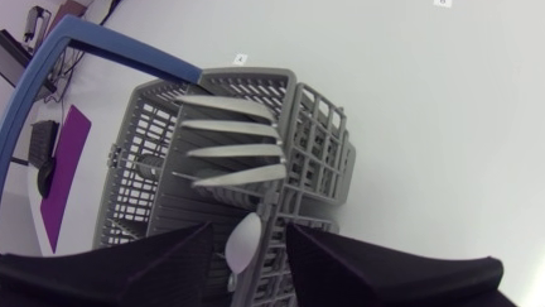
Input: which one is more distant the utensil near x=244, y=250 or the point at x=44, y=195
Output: the point at x=44, y=195
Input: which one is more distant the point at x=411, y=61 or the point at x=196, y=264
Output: the point at x=411, y=61
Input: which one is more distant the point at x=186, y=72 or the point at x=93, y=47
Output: the point at x=186, y=72
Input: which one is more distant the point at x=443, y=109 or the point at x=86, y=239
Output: the point at x=86, y=239
